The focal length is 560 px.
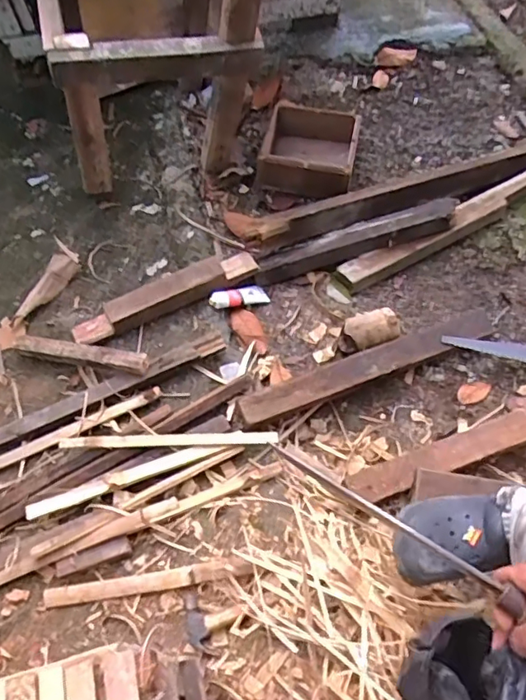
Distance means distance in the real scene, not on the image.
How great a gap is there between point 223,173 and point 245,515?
817mm

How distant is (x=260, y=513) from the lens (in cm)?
96.6

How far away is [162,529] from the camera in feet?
3.12

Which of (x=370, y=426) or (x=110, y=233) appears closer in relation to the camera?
(x=370, y=426)

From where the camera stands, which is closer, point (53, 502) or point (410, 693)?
point (410, 693)

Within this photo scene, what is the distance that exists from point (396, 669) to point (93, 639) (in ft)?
1.53

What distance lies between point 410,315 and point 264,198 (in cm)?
46.7

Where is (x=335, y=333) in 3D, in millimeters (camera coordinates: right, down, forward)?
(154, -34, 1177)

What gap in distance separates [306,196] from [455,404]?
0.63m

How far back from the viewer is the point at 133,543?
0.94m

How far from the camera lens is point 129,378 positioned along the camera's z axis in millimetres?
1065

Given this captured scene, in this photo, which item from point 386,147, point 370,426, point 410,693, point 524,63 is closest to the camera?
point 410,693

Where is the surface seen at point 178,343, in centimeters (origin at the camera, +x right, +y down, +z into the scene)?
(-17.1, -1.4, 112.8)

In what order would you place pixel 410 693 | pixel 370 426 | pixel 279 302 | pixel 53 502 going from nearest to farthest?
pixel 410 693
pixel 53 502
pixel 370 426
pixel 279 302

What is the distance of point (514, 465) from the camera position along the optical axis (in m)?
1.06

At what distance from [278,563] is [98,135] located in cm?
92.5

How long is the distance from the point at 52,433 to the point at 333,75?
1.22m

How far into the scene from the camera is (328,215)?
4.006 feet

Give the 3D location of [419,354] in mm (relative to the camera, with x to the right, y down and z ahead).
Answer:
(312, 9, 1114)

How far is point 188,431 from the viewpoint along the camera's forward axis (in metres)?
1.02

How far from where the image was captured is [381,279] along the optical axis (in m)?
1.25

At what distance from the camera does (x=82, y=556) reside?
0.93 meters
